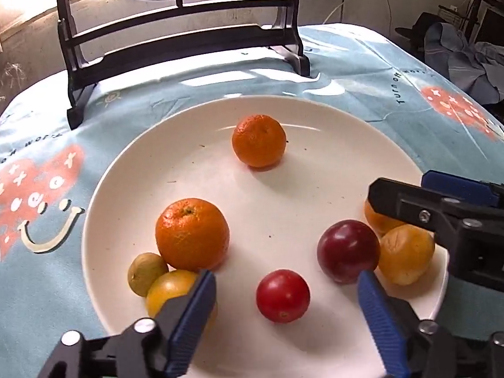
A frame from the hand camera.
Q: Looking at the picture, what's the actual width of the small red fruit at (283, 296)? A rough figure will do.
A: Just about 1 inch.
Q: How far away from the viewer does the yellow fruit at (407, 254) sit? A rough figure will do.
A: Approximately 6 inches.
Q: distance camera the dark red plum at (348, 251)
A rough figure will do.
A: I'd say 6 inches.
Q: Tell me which of the small red fruit at (283, 296) and the white plate at (180, 170) sits nearer to the lens.
A: The nearer one is the small red fruit.
